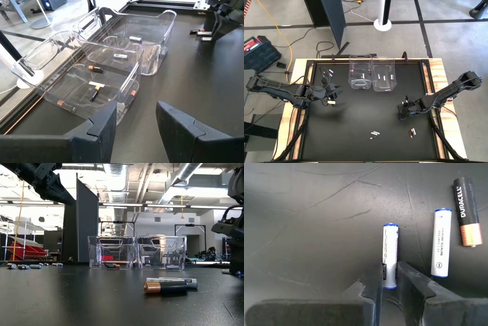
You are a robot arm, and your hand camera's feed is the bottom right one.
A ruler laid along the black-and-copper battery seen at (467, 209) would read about 4.5 centimeters.
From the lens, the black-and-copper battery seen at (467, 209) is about 9.8 centimeters away.
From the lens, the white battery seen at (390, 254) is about 10.6 centimeters away.
